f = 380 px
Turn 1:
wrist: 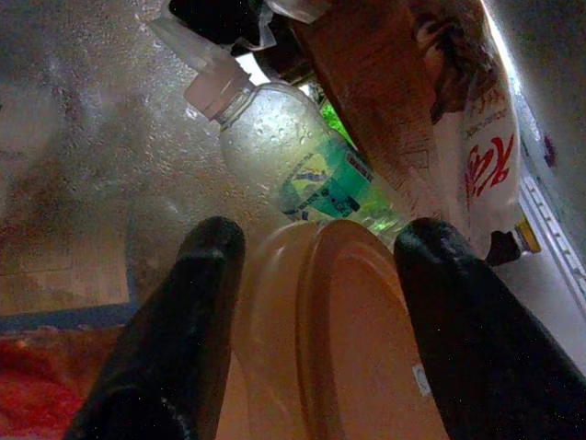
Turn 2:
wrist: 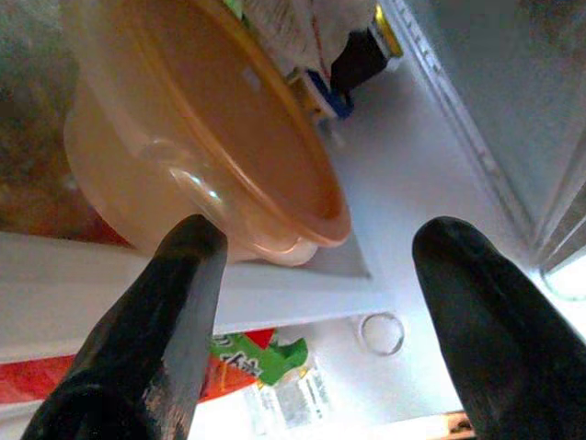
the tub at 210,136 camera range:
11.1 cm
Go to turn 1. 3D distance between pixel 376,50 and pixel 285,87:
7.2 cm
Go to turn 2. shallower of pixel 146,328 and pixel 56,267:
pixel 146,328
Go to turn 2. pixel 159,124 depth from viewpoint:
11.1 cm
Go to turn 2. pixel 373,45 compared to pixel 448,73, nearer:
pixel 373,45
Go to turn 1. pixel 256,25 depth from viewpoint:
20.9 cm
